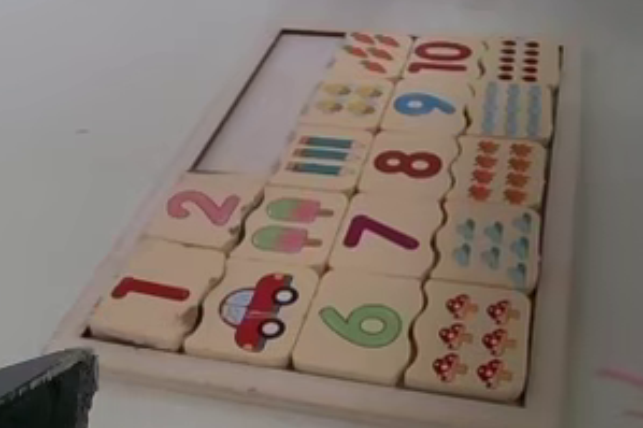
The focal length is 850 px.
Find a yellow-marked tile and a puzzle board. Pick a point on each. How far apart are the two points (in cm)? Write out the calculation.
Yellow-marked tile: pixel (259, 302), depth ≈ 22.7 cm
Puzzle board: pixel (370, 274), depth ≈ 23.3 cm
Difference across the image ≈ 3.1 cm
Depth difference = 23.3 - 22.7 = 0.6 cm
Total distance = sqrt(difference across the image^2 + depth difference^2) = sqrt(3.1^2 + 0.6^2) = 3.2 cm
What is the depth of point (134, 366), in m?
0.216
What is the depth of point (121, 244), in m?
0.252
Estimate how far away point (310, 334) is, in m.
0.217
